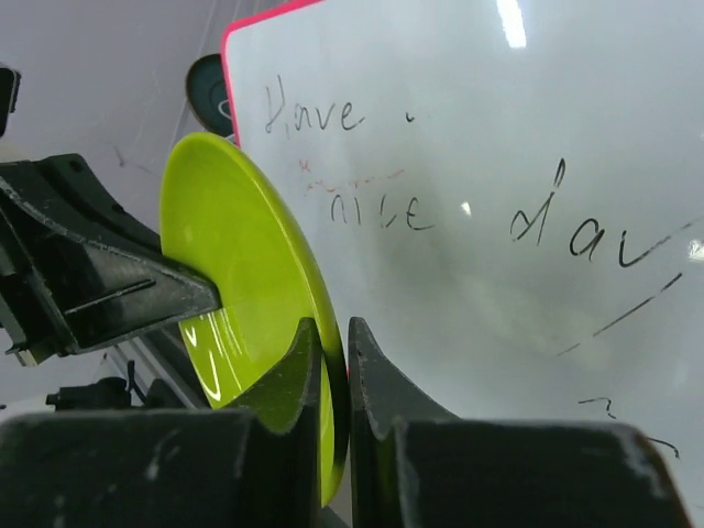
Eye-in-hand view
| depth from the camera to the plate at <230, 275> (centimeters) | 20.7 |
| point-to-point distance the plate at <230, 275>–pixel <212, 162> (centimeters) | 5.8 |
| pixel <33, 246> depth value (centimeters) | 20.5 |
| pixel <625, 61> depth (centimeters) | 16.6 |
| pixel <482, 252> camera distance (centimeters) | 24.1 |
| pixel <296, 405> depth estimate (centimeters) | 7.6 |
